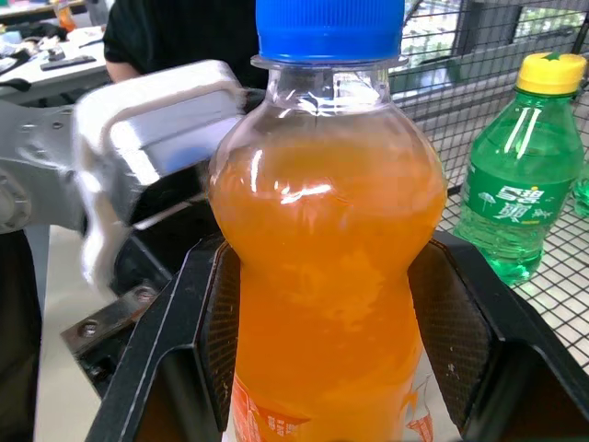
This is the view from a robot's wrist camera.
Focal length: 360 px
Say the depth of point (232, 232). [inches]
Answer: 3.2 in
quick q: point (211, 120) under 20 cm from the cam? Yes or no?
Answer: Yes
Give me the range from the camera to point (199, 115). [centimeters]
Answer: 10.1 cm
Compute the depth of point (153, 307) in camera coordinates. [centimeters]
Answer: 6.7 cm
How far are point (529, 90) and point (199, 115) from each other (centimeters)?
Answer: 18.3 cm
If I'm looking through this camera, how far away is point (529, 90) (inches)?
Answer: 7.6 in
